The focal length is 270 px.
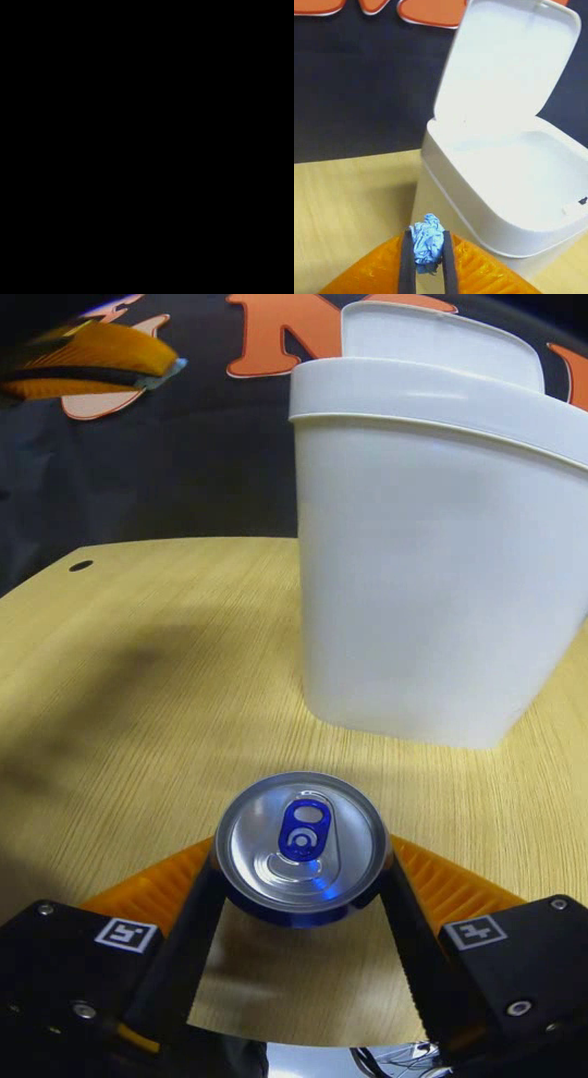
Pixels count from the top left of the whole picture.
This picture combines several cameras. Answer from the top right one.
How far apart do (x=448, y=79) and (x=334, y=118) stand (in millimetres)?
310

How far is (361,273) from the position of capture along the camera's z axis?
0.10 m

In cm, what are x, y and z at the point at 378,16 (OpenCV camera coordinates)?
(-10.5, -25.1, 40.0)

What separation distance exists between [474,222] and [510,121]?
0.22m

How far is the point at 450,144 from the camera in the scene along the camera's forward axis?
345 mm

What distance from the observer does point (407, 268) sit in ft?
0.35

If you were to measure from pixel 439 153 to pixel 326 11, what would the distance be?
0.31m

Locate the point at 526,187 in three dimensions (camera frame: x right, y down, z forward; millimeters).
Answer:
(137, 76, 418)

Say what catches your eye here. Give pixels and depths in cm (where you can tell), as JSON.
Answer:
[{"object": "garbage bin", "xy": [515, 194]}, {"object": "crumpled paper", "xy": [426, 238], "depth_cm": 13.8}]

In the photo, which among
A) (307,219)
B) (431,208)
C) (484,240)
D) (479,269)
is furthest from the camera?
(307,219)

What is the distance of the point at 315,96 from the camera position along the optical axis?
456 mm

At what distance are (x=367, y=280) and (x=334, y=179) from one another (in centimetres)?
53.7

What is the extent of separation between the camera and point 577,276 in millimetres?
452

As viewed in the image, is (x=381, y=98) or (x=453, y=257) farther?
(x=381, y=98)

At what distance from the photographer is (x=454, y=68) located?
29.9 centimetres

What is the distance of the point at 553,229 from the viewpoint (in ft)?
0.69

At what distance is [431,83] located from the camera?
0.58 meters

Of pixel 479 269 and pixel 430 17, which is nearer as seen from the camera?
pixel 479 269
